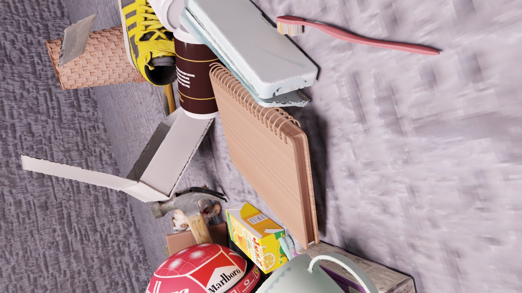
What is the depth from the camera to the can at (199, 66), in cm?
53.8
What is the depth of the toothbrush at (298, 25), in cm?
31.6
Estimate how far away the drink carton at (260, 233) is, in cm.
57.9
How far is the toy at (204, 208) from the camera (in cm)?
77.5
